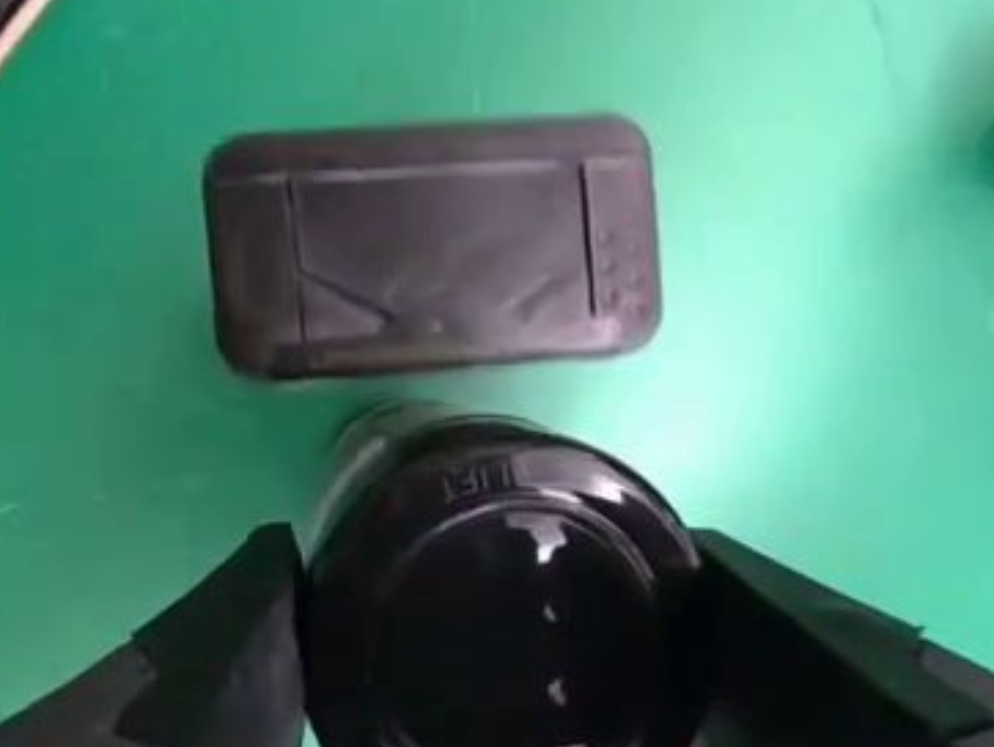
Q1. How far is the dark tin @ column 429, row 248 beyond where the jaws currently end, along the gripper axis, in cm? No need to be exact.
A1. 1 centimetre

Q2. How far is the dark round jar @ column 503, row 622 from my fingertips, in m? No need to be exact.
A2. 0.02 metres

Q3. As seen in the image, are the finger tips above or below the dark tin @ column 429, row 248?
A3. below

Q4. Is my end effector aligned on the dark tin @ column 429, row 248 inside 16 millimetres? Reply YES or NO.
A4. NO

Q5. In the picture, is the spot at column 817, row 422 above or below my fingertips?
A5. above

